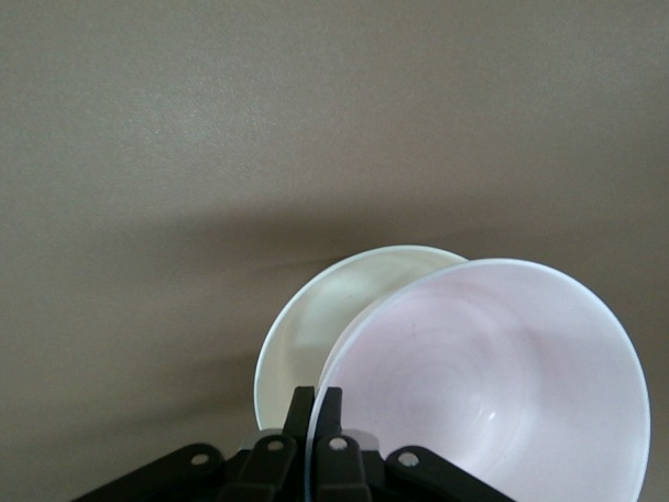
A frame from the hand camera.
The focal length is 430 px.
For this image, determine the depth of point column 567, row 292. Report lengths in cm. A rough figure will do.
Around 14 centimeters.
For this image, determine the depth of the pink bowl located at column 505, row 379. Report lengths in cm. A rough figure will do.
Around 18 centimeters.
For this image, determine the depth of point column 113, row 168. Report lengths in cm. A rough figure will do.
Around 19 centimeters.
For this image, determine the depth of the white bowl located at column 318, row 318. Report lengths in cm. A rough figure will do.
Around 20 centimeters.
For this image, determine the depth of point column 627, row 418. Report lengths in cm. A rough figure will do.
Around 15 centimeters.
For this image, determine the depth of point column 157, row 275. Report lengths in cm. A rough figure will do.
Around 20 centimeters.
